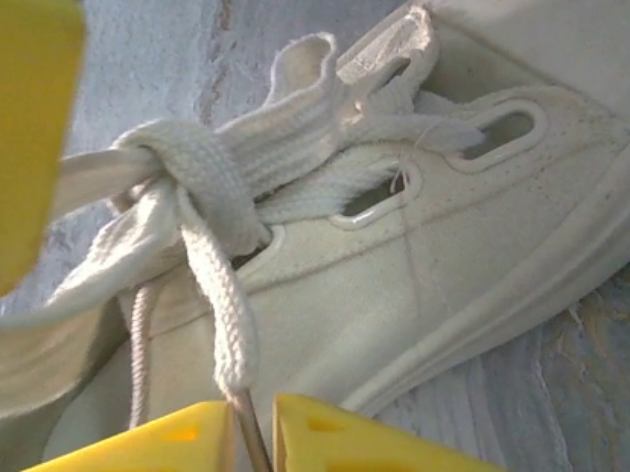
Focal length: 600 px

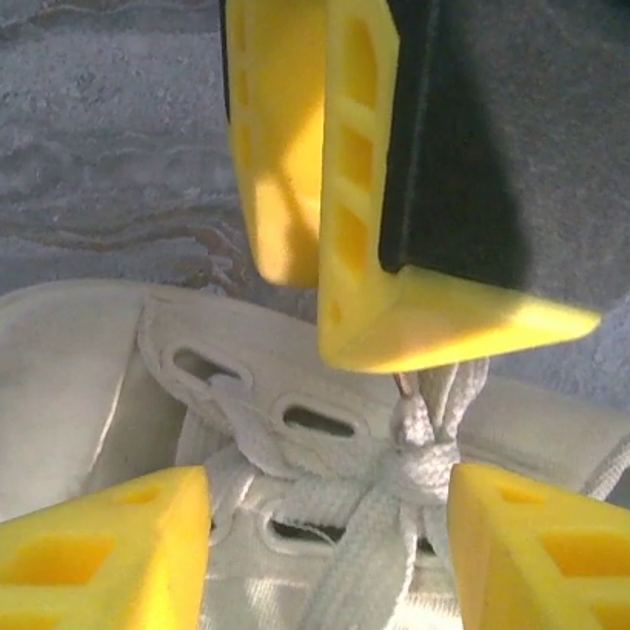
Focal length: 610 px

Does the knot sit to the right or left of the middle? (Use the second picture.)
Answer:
right
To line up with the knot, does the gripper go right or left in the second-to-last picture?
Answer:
left
